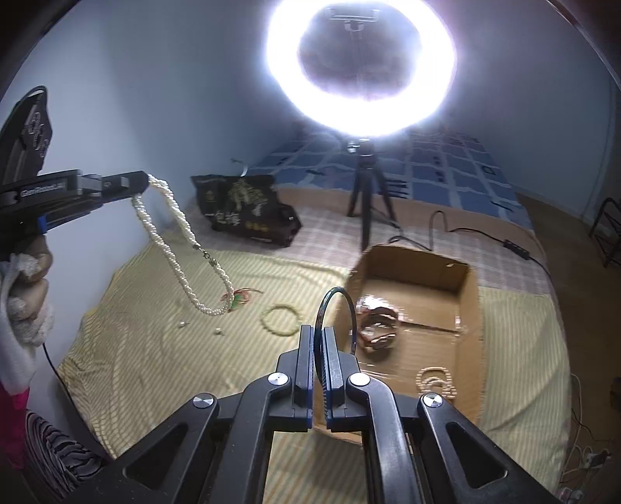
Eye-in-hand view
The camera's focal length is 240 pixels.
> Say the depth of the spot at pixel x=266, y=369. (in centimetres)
29.7 centimetres.
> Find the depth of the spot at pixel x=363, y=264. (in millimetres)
343 millimetres.
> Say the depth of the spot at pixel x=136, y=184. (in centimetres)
14.5 centimetres.
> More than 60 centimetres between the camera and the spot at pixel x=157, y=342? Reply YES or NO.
NO.
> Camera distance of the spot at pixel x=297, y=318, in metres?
0.348 metres.
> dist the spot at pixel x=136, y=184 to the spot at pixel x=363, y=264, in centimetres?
30.0 centimetres.
